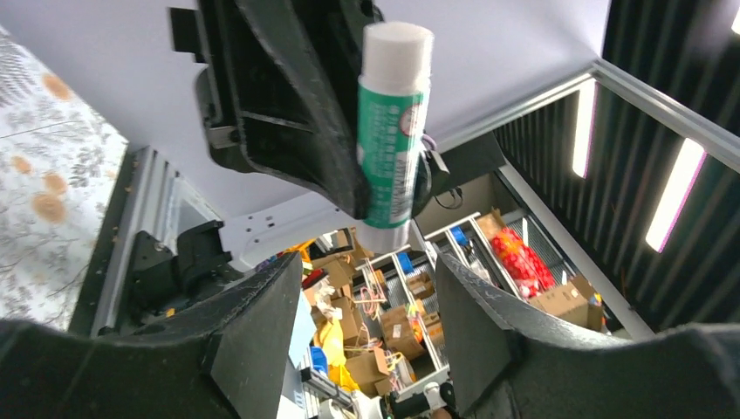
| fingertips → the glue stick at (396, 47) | 3 inches |
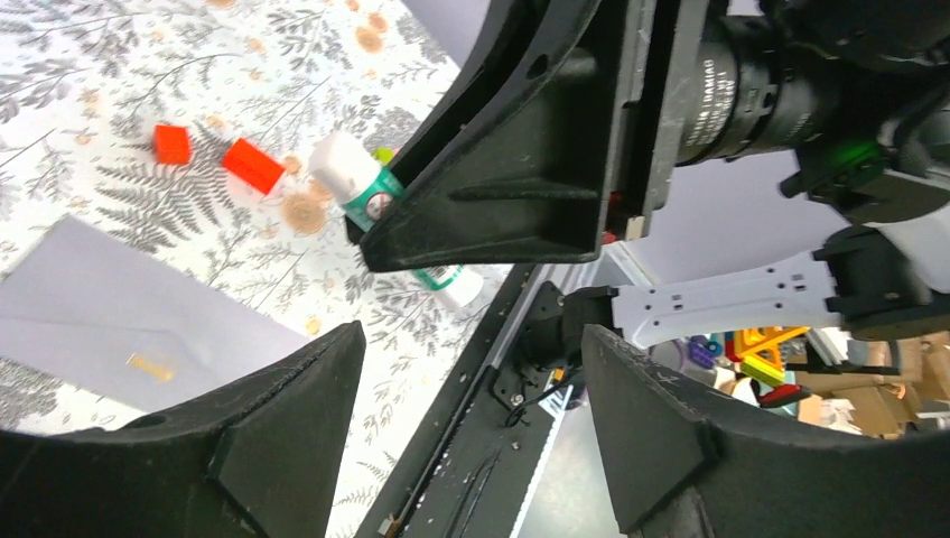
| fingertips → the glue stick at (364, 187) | 2 inches |
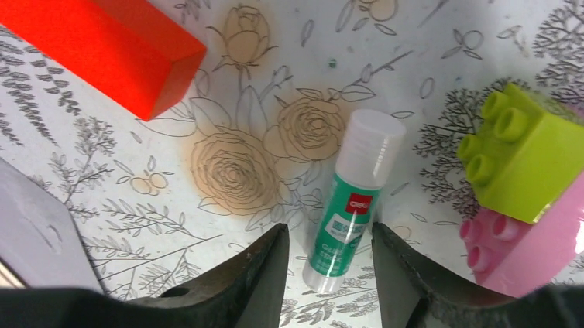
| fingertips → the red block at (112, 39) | 4 inches |
